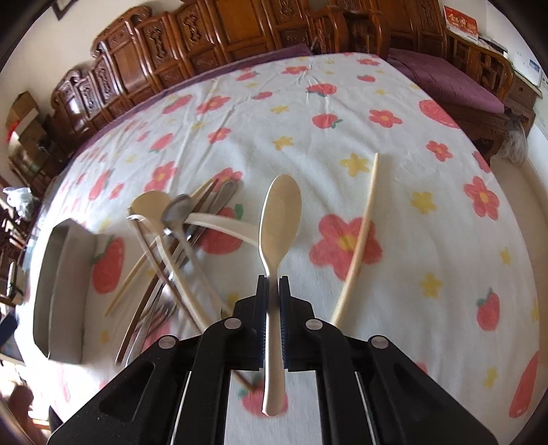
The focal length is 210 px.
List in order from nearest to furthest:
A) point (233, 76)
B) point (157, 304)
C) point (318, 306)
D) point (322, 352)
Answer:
point (322, 352) → point (318, 306) → point (157, 304) → point (233, 76)

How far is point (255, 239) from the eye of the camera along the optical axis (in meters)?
0.152

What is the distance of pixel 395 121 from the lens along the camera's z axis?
0.677 feet

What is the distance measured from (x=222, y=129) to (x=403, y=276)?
0.277 m

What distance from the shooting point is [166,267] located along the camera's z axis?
0.525 feet

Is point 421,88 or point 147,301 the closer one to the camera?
point 147,301

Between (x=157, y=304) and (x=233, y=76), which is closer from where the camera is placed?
(x=157, y=304)

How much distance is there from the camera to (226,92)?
0.338 meters

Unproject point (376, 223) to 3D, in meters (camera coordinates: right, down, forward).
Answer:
(0.083, -0.006, 0.154)

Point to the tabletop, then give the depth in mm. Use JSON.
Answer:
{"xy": [343, 103], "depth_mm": 241}

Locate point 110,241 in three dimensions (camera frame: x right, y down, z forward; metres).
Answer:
(-0.217, 0.014, 0.222)

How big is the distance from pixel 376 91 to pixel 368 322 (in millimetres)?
322

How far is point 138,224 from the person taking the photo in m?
0.174

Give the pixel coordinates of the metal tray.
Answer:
(65,294)

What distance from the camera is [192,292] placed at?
162 mm

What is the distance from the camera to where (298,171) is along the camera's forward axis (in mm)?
197

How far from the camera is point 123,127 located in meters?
0.441

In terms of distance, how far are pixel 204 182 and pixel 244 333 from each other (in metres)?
0.183

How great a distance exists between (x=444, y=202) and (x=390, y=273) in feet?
0.305
